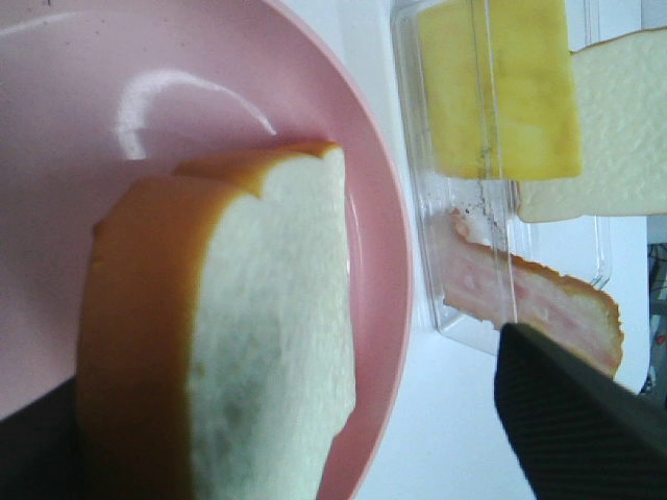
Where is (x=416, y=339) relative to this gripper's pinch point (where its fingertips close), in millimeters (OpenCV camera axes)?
(47, 30, 162)

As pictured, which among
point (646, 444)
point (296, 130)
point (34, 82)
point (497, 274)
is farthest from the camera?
point (497, 274)

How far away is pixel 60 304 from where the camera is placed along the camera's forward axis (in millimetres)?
149

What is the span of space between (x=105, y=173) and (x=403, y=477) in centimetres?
22.5

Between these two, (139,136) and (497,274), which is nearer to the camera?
(139,136)

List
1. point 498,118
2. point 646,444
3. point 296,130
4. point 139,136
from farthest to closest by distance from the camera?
point 498,118 → point 296,130 → point 139,136 → point 646,444

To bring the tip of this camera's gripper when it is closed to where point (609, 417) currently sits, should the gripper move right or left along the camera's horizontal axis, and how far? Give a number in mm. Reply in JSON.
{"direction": "right", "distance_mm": 42}

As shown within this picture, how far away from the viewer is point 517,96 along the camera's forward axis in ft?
0.702

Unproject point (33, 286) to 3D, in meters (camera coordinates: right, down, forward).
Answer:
(-0.082, 0.016, 0.143)

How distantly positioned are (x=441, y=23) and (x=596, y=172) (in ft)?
0.462

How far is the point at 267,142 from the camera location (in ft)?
0.626

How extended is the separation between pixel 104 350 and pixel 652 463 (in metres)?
0.076

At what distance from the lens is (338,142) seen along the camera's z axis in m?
0.199

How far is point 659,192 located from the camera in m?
0.290

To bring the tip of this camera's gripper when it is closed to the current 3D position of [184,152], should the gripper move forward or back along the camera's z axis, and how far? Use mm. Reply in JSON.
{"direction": "forward", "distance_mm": 50}

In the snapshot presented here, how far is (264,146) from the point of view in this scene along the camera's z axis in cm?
19.0

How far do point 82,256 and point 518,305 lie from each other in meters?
0.187

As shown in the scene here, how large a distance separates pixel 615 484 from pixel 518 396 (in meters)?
0.033

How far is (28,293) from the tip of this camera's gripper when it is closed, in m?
0.087

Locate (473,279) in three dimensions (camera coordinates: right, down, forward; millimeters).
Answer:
(72, 26, 260)

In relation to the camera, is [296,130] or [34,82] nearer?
[34,82]

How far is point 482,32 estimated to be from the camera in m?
0.217

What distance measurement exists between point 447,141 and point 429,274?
0.077 m

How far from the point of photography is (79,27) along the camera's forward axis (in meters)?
0.142

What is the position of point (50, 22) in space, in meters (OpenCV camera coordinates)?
(-0.074, -0.054, 0.136)

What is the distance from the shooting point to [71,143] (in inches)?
5.78

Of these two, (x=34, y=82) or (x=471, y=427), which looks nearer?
(x=34, y=82)
